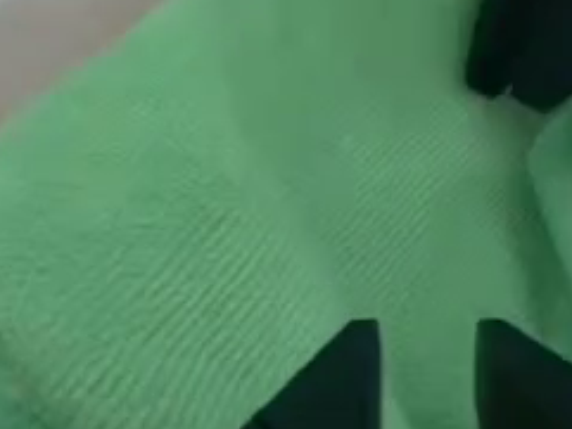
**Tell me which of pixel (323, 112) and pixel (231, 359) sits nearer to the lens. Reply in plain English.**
Pixel (231, 359) is in front.

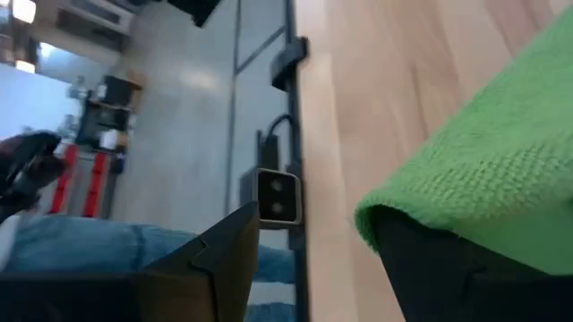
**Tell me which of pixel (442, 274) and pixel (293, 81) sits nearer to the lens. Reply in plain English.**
Pixel (442, 274) is in front.

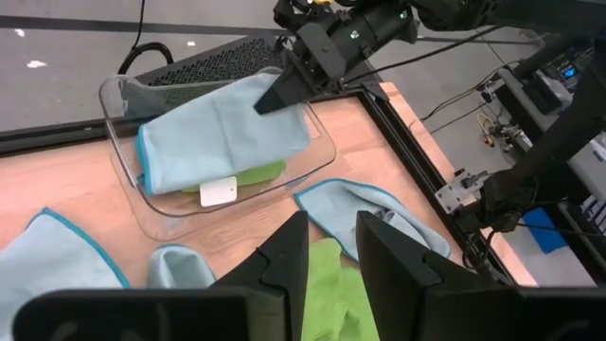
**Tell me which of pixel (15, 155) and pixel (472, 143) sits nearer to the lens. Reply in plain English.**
Pixel (15, 155) is in front.

